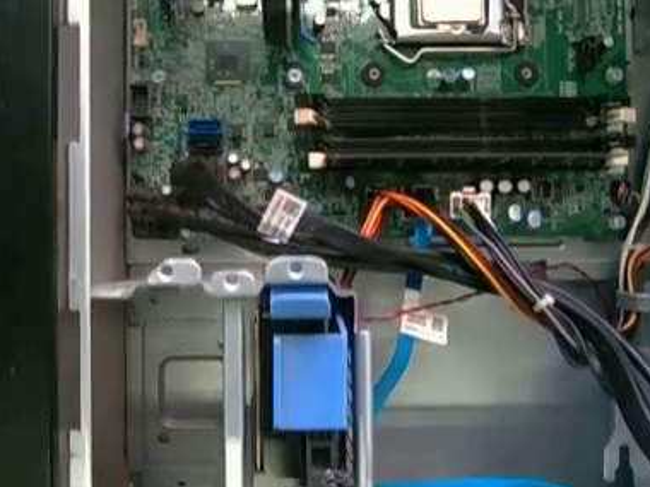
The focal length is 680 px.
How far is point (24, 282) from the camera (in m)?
0.172
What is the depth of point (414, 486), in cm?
24.1
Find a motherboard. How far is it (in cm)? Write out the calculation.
Location: (372, 12)
Endpoints: (132, 37), (626, 37)
Apparent size = 626 - 132 = 494 px
Actual size ≈ 24.2 cm
Depth = focal length × actual size / apparent size = 680 × 24.2 / 494 = 33.3 cm
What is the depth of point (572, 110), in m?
0.323
